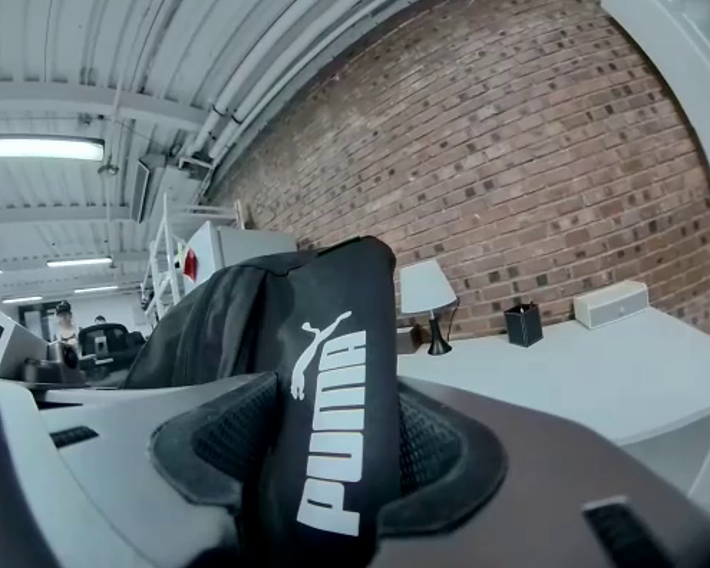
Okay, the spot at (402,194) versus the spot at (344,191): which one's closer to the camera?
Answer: the spot at (402,194)
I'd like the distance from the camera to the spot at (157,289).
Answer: 1.598 m
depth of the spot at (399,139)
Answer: 0.907 m
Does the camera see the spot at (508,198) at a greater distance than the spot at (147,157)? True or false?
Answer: false
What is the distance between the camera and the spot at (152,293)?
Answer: 2.598 m
